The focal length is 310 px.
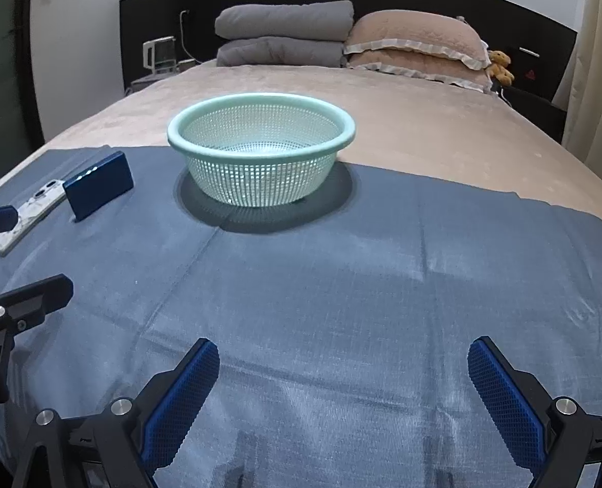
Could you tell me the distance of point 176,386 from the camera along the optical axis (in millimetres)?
78

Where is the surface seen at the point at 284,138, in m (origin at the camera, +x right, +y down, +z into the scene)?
(-0.025, -0.147, 0.423)

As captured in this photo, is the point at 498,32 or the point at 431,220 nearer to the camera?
the point at 431,220

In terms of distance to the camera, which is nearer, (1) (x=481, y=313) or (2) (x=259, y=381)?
(2) (x=259, y=381)

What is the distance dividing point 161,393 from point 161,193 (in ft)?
1.045

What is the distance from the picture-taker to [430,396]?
166mm

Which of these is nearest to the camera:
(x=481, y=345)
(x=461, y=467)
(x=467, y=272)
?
(x=481, y=345)

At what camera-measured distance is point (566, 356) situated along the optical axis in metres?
0.170

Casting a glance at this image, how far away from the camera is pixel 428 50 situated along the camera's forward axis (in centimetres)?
108.7

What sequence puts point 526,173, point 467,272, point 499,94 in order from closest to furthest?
point 467,272 → point 526,173 → point 499,94

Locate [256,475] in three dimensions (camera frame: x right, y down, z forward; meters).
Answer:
(-0.028, 0.122, 0.132)

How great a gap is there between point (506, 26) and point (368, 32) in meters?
0.851

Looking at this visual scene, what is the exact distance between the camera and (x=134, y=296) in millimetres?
228

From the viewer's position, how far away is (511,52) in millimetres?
1204

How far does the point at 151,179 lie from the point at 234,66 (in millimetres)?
1124

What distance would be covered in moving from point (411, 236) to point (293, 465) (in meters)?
0.228

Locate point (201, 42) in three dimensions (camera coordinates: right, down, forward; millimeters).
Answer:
(-646, -1234, 1573)

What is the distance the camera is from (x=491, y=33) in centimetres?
118.7

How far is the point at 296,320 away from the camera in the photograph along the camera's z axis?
216mm

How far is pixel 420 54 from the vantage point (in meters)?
1.135

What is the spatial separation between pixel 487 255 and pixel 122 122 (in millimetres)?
773

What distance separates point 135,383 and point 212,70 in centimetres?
133.7

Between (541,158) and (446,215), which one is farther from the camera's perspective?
(541,158)
